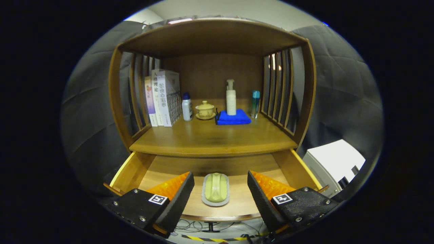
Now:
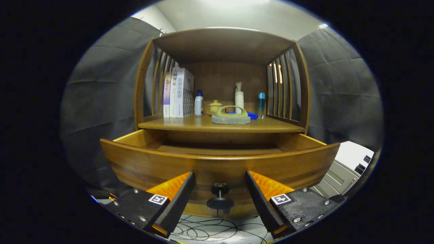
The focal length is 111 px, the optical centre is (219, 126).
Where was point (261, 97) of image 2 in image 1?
[255, 96]
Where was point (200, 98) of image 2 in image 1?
[187, 102]
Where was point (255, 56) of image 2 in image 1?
[250, 48]
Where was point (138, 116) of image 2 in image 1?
[125, 138]
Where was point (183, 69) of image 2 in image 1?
[164, 72]
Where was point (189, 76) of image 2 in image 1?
[172, 76]
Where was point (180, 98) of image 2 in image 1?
[164, 106]
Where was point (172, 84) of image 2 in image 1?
[153, 90]
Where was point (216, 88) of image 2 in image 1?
[205, 84]
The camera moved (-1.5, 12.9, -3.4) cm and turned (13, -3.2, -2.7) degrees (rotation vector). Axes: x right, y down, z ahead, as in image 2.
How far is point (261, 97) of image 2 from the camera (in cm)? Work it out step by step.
In image 1: (255, 96)
Lens distortion: too large to triangulate
Depth by eye ≈ 50.3 cm
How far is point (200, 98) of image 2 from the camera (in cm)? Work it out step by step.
In image 1: (187, 102)
Lens distortion: too large to triangulate
Depth by eye ≈ 48.6 cm
